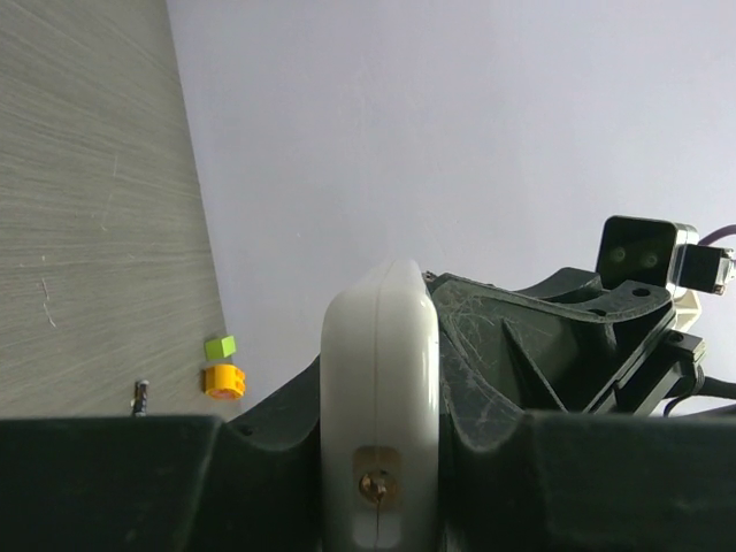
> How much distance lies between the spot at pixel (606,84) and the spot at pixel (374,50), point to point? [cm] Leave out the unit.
37.2
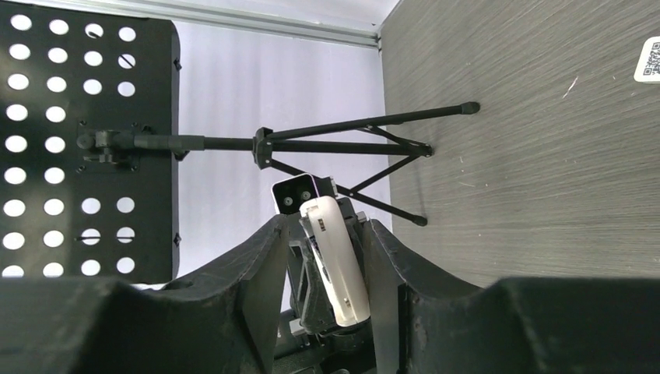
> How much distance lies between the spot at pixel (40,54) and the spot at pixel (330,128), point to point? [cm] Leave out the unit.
41.4
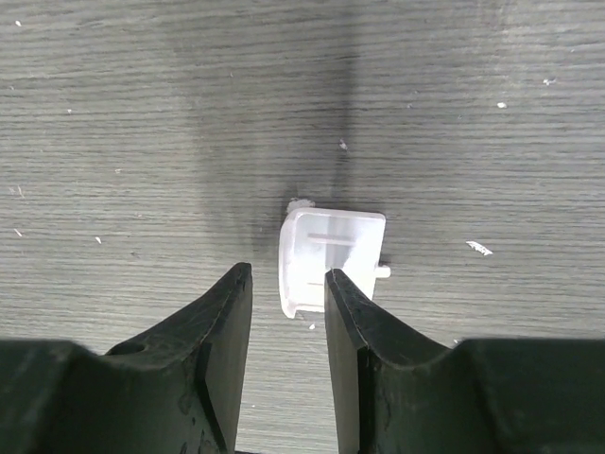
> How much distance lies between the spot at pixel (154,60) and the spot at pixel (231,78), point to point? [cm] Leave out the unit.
2.2
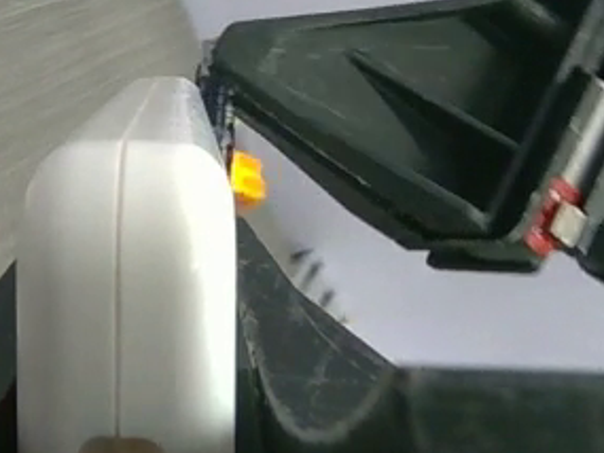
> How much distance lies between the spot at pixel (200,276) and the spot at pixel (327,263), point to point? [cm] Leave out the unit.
79.1
